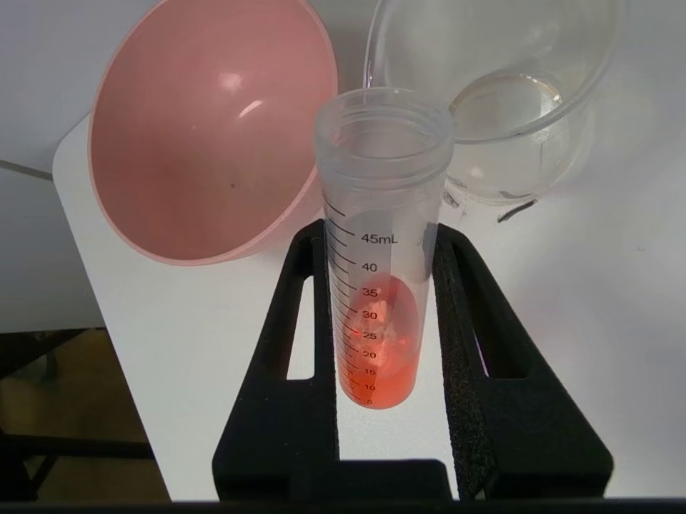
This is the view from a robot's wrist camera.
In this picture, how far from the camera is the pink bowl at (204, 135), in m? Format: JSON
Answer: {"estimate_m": 0.297}
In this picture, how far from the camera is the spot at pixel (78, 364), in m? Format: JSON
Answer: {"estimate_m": 1.403}
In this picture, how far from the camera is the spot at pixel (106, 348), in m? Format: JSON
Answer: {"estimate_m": 1.367}
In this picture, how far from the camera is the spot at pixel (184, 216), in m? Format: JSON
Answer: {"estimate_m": 0.279}
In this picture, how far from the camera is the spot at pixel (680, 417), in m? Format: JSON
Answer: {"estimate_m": 0.206}
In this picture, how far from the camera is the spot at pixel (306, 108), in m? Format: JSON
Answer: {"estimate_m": 0.279}
